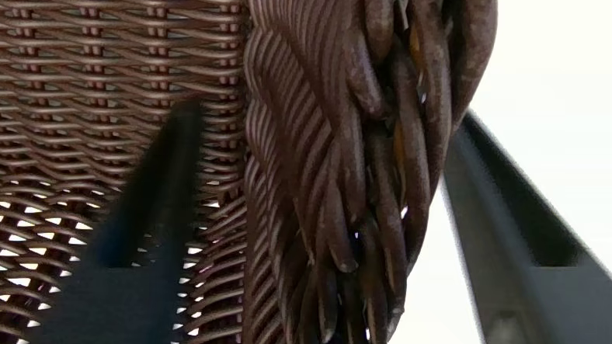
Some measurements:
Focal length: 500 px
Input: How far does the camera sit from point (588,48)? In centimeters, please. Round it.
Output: 21 centimeters.
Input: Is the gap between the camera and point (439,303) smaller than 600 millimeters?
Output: Yep.
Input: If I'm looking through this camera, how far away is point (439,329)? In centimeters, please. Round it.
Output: 27 centimeters.
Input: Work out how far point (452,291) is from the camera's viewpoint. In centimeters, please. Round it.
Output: 26 centimeters.
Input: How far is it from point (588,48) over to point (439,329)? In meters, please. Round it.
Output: 0.15 meters.
